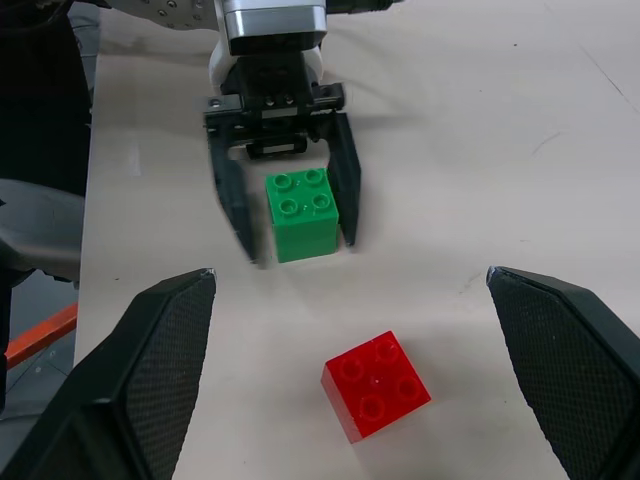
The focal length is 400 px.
1. How much jaw opening does the green cube require? Measure in millimetres. No need to be exact. Leave out the unit.
31
2. wondering how long the green cube is
Measure in millimetres. No need to be exact. Leave out the unit.
44
3. depth from camera for the green cube
Measure in millimetres. No need to be exact. Leave out the unit.
189
